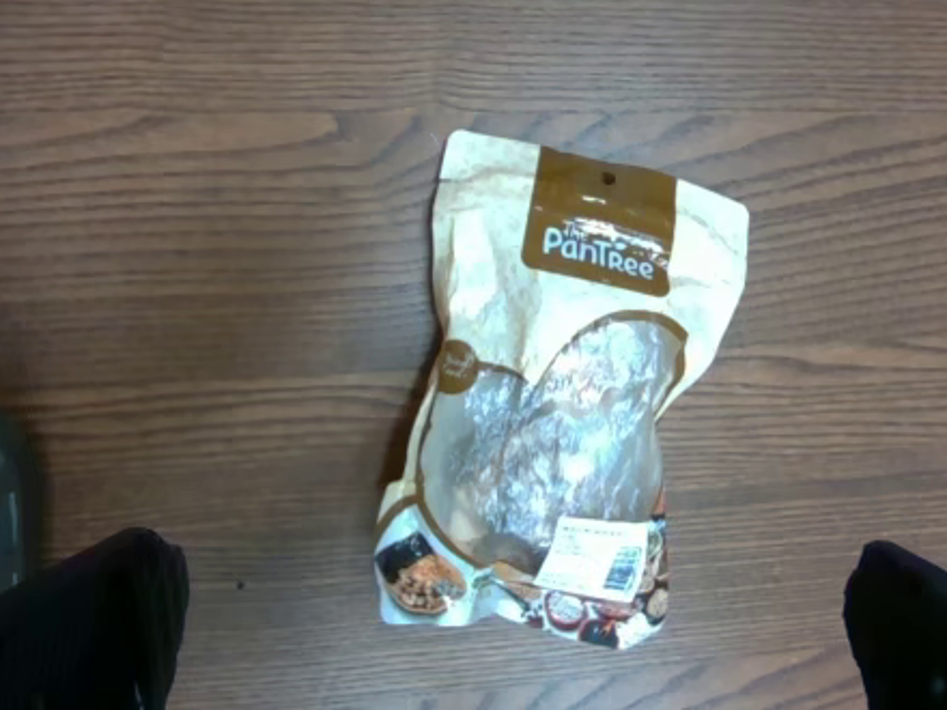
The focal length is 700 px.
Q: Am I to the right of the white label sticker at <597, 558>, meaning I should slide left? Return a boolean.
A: false
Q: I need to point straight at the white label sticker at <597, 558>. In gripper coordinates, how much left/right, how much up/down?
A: right by 1.5 inches / down by 6.3 inches
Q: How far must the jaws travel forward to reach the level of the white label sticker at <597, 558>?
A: ~6.5 inches
